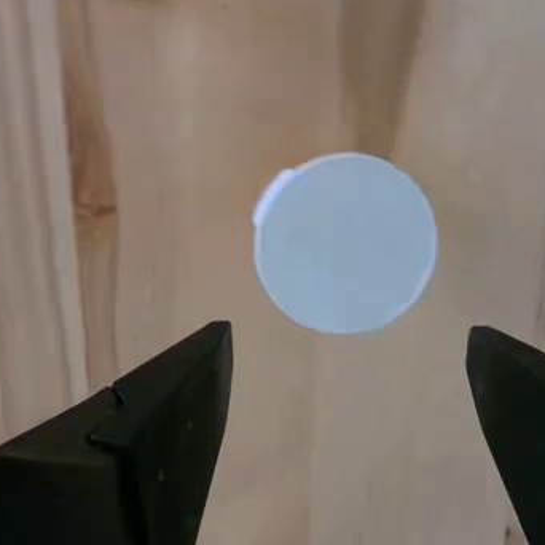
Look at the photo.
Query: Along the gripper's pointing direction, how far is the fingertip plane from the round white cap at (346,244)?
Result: The round white cap at (346,244) is 23 millimetres ahead.
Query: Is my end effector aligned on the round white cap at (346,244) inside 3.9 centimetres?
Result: yes
